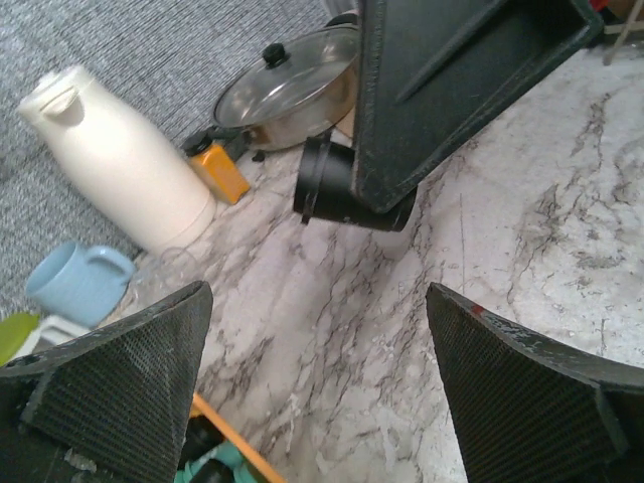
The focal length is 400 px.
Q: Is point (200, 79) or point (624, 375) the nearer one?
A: point (624, 375)
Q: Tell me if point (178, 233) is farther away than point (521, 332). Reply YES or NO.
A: YES
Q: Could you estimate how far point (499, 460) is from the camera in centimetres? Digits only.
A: 8.8
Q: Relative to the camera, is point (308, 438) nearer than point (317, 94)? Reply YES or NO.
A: YES
